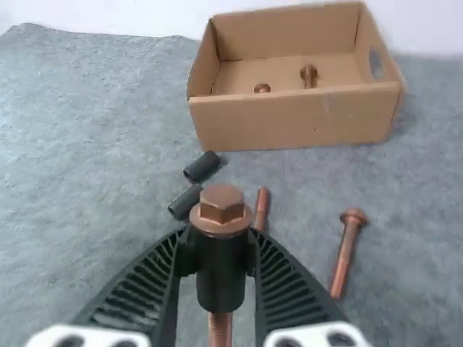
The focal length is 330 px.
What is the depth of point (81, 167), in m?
0.358
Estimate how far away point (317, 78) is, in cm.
40.6
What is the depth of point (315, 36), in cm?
42.9
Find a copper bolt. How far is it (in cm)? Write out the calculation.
Location: (354, 220)
Edges: (330, 286), (358, 208)
Apparent span = sqrt((358 - 330)^2 + (286 - 208)^2) = 83 px
Physical span: about 6.5 cm
Distance from the camera = focal length * physical span / apparent span = 330 * 6.5 / 83 = 25.8 cm
